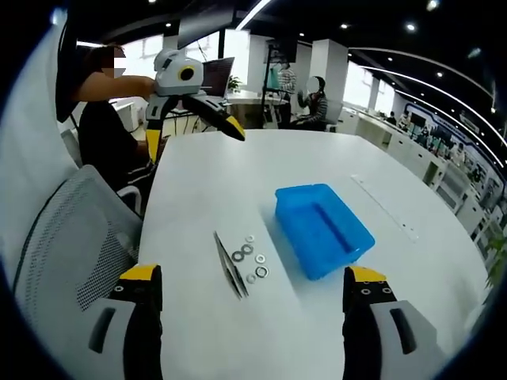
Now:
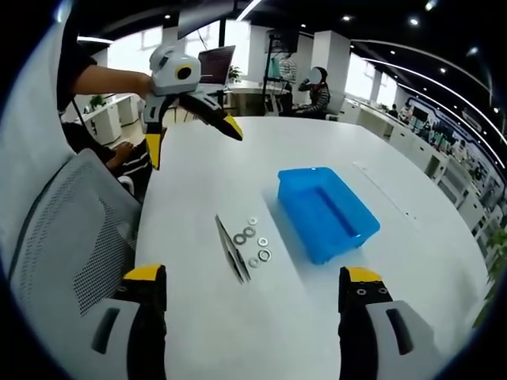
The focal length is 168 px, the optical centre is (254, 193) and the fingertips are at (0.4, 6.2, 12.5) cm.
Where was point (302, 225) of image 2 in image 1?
[299, 242]
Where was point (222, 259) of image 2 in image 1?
[220, 275]
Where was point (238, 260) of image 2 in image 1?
[236, 276]
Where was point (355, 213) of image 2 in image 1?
[351, 229]
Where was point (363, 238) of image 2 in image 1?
[358, 254]
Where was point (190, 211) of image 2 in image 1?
[189, 228]
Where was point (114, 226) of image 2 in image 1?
[117, 241]
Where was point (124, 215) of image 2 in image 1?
[125, 229]
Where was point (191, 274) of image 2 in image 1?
[190, 288]
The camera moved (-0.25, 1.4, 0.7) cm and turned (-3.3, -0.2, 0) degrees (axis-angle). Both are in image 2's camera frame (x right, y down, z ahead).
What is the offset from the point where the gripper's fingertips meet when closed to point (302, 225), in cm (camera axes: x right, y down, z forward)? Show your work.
Match in image 1: (299, 242)
Lens distortion: small
With the camera's turn undone = (299, 242) rotated by (3.3, 0.2, 0) degrees = (299, 232)
Disparity in y = 232 − 225 = 7 px, too small to triangulate
Depth ≈ 23.9 cm
Right of the camera ≈ 7.1 cm
Down from the camera ≈ 4.7 cm
Offset = (right, down, depth) − fingertips = (7.1, 4.7, 23.9) − (0.4, 6.2, 12.5) = (6.7, -1.5, 11.4) cm
Between the fingers? no
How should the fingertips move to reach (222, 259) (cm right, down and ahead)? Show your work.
Match in image 1: (220, 275)
Lens distortion: small
With the camera's turn undone = (220, 275) rotated by (3.3, 0.2, 0) degrees = (221, 263)
Disparity in y = 263 − 259 = 4 px, too small to triangulate
Depth ≈ 21.3 cm
Right of the camera ≈ -4.4 cm
Down from the camera ≈ 9.0 cm
Offset = (right, down, depth) − fingertips = (-4.4, 9.0, 21.3) − (0.4, 6.2, 12.5) = (-4.8, 2.8, 8.8) cm
Between the fingers? no
